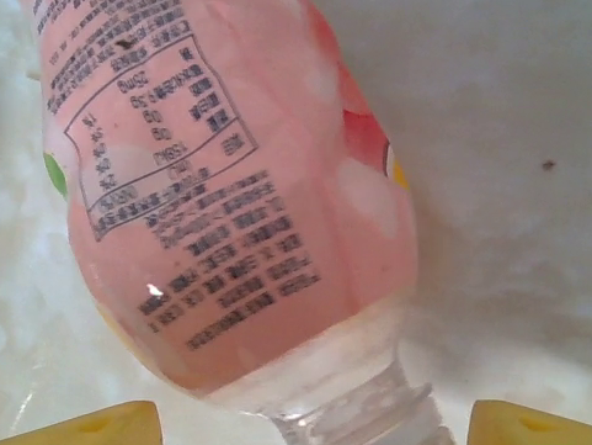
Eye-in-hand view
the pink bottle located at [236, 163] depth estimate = 0.073 metres
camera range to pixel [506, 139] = 0.115 metres
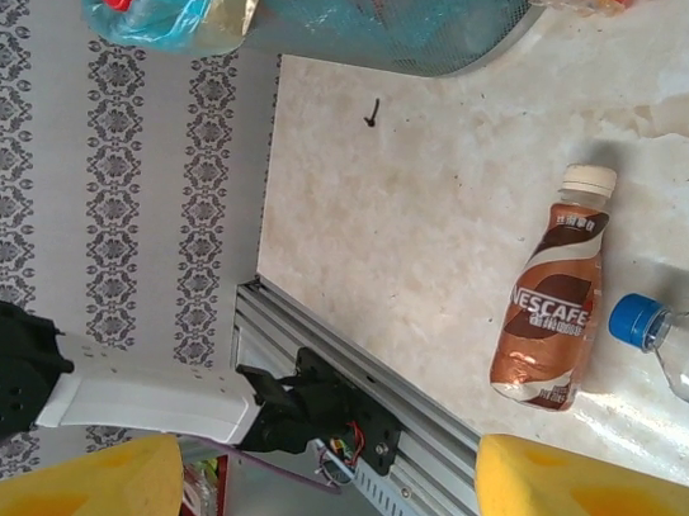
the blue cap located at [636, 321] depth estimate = 0.297 metres
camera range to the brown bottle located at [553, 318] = 0.325 metres
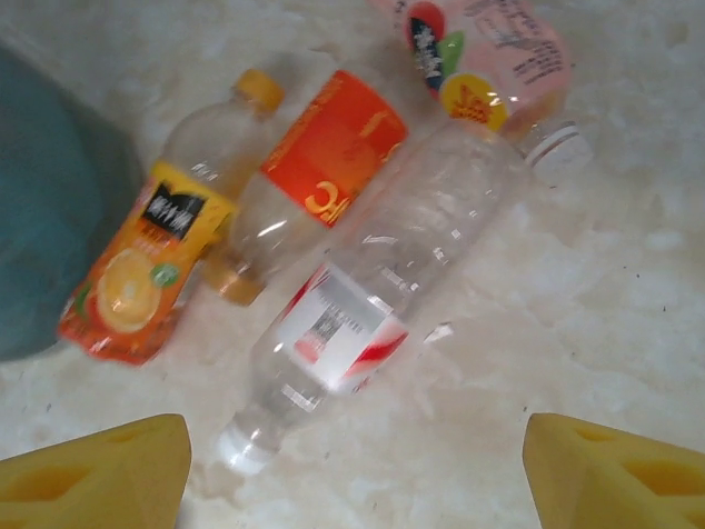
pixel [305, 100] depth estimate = 0.320 metres
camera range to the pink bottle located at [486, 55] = 0.226 metres
